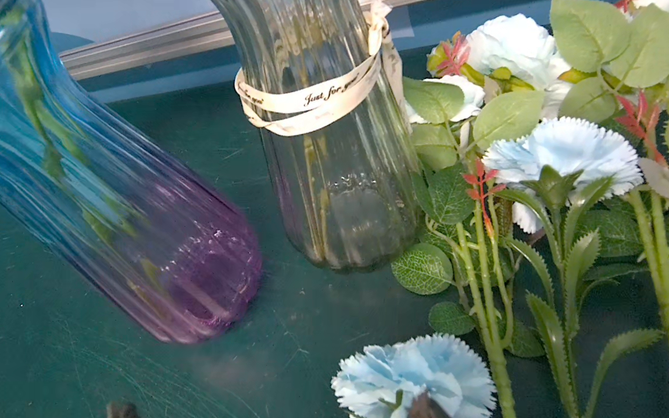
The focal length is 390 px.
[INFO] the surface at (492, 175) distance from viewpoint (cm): 27
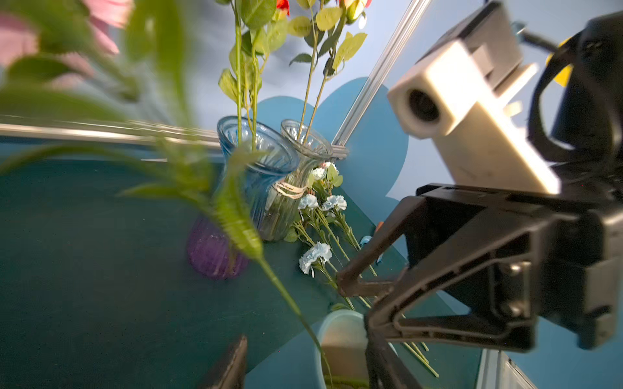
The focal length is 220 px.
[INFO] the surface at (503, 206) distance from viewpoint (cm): 11
